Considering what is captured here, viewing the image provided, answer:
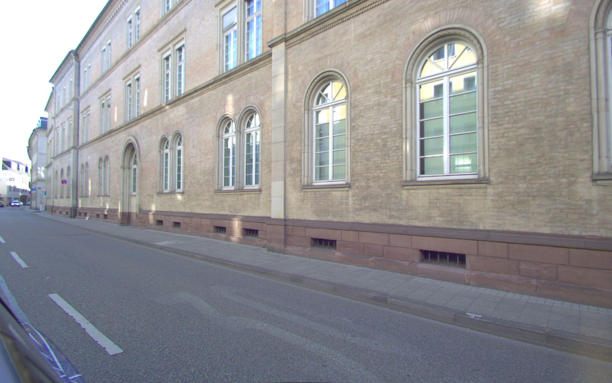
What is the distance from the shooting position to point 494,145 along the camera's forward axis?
17.6 ft

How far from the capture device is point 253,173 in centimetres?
1074

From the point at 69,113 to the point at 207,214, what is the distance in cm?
2549

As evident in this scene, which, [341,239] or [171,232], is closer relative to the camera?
[341,239]

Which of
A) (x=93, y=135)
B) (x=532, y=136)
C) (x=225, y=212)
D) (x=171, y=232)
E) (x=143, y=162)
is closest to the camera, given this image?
(x=532, y=136)

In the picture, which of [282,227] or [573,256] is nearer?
[573,256]

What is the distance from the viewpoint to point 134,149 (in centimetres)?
1772

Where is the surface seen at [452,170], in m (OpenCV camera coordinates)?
(2.88, -0.37, 6.06)

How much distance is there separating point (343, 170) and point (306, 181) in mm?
1005

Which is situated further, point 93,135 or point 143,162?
point 93,135

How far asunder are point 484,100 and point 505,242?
7.73 ft

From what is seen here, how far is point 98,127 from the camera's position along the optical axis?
23.5 metres

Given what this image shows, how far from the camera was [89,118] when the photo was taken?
26224mm

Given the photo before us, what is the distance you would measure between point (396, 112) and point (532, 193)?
2849 mm

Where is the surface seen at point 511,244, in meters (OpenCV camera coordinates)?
(3.36, 0.83, 5.09)

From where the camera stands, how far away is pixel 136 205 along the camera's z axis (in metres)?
17.5

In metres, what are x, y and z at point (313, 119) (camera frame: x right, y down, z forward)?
(0.34, -1.85, 8.52)

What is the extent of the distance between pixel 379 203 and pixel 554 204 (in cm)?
297

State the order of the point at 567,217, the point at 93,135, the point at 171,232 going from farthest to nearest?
1. the point at 93,135
2. the point at 171,232
3. the point at 567,217

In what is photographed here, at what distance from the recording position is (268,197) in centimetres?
983

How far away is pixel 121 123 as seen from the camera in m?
19.9

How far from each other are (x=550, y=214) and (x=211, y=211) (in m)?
10.4

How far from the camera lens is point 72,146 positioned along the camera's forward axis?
27.6 m
